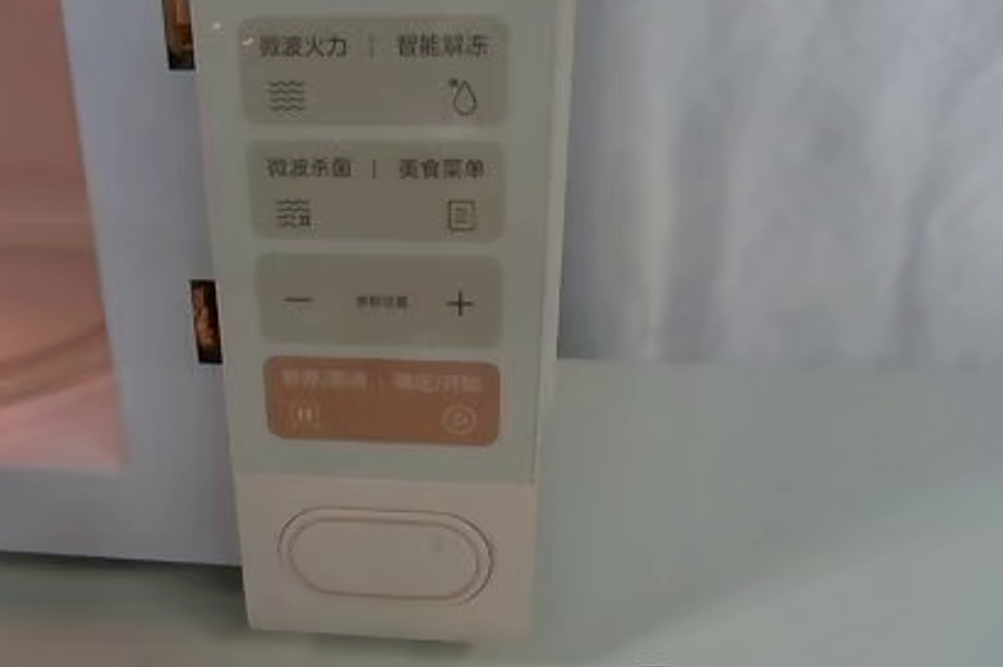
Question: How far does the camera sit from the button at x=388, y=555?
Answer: It's about 260 millimetres away.

